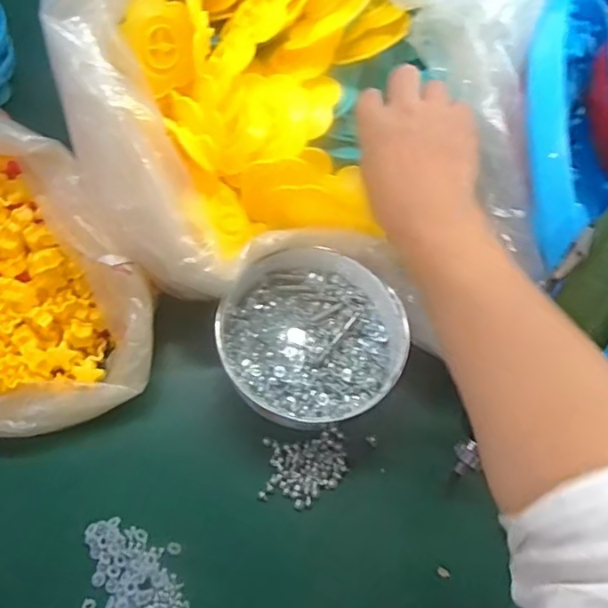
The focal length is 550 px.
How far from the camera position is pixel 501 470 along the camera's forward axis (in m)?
0.317

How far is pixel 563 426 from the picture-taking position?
296 millimetres

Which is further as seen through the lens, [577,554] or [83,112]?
[83,112]

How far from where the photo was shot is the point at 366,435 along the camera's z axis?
456 mm

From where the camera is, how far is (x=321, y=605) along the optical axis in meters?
0.406

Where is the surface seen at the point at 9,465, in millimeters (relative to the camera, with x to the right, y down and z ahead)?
(-232, 126, 410)

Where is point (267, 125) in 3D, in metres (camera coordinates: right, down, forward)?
(-0.034, -0.153, 0.470)

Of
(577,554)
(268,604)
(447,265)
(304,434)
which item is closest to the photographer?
(577,554)

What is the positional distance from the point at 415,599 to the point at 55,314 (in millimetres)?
342

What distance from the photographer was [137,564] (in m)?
0.393

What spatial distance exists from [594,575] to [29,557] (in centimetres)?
35.4

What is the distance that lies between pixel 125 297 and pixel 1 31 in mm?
297

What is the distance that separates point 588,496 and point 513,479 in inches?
1.62

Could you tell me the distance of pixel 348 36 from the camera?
1.679 feet

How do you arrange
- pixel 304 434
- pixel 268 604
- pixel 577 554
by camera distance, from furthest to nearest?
1. pixel 304 434
2. pixel 268 604
3. pixel 577 554

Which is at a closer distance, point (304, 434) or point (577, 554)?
point (577, 554)

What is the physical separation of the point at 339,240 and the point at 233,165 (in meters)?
0.121

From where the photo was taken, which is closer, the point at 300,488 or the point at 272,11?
the point at 300,488

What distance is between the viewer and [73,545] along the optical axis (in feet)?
1.296

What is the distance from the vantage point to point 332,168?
0.501 m

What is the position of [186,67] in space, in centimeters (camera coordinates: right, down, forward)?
(-10.7, -21.1, 47.6)

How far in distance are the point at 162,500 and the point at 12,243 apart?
241 mm

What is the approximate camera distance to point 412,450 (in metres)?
0.452
